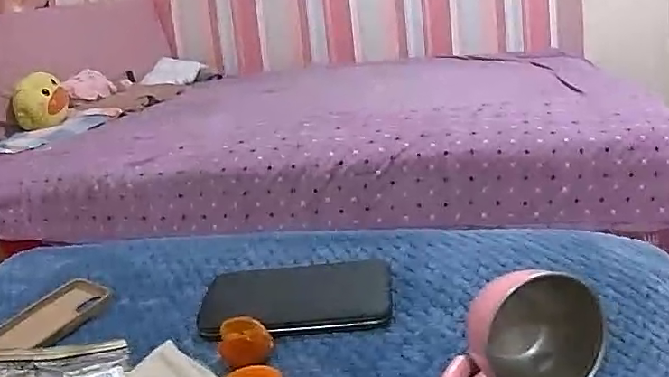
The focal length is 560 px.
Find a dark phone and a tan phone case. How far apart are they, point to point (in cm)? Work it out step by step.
Dark phone: pixel (325, 296), depth ≈ 43.3 cm
Tan phone case: pixel (60, 313), depth ≈ 46.9 cm
Difference across the image ≈ 25.9 cm
Depth difference = 46.9 - 43.3 = 3.6 cm
Distance = sqrt(difference across the image^2 + depth difference^2) = sqrt(25.9^2 + 3.6^2) = 26.1 cm
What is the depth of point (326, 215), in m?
1.091
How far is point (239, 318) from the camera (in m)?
0.401
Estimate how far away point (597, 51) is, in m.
2.082
